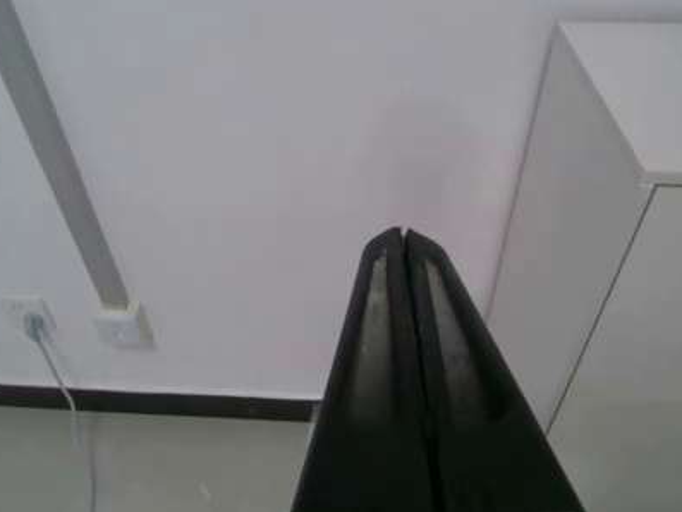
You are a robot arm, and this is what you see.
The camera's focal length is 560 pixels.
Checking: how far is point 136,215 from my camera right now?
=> 752 mm
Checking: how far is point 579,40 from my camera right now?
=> 507 mm
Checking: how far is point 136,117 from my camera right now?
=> 653 mm
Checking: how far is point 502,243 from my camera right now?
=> 742 mm
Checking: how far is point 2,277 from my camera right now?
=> 857 mm
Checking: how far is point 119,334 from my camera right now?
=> 890 mm
